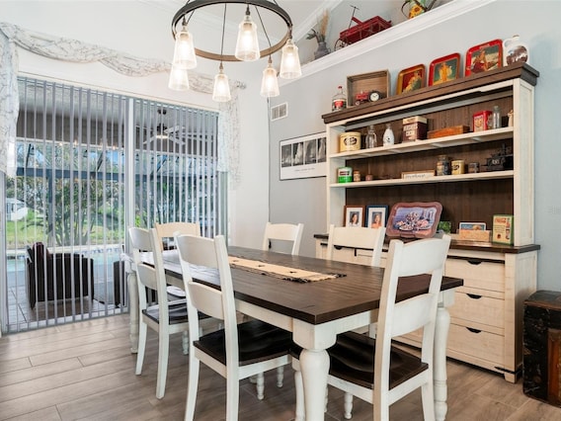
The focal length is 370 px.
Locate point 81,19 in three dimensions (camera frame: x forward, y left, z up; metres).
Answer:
(3.44, 1.87, 1.79)

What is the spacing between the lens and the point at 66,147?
11.2ft

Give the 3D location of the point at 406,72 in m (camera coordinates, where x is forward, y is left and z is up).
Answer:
(3.34, -1.11, 1.22)

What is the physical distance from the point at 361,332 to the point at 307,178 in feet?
7.84

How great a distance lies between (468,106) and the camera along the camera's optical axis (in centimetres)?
297

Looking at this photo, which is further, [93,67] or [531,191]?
[93,67]

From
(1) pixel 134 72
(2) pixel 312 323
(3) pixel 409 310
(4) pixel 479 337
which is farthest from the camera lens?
(1) pixel 134 72

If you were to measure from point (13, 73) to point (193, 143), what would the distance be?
1.76 meters

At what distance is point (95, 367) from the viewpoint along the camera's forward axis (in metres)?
2.52

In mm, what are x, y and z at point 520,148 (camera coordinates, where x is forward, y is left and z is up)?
(2478, -1557, 400)

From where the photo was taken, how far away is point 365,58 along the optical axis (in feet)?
12.3

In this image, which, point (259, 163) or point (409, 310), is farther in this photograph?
point (259, 163)

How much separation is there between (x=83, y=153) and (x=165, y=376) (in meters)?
2.41

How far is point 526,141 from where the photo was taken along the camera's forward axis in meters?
2.56

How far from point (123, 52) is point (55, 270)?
221cm

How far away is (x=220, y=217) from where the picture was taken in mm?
4559

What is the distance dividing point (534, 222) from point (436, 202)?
0.73 m

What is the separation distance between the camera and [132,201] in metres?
3.81

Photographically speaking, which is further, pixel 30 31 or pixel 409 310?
pixel 30 31

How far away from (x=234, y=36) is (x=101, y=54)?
5.75 ft

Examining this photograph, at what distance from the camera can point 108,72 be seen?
3.62 metres

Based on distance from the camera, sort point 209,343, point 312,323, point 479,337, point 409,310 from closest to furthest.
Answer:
point 312,323, point 409,310, point 209,343, point 479,337

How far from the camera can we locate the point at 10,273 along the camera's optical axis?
3.19 meters
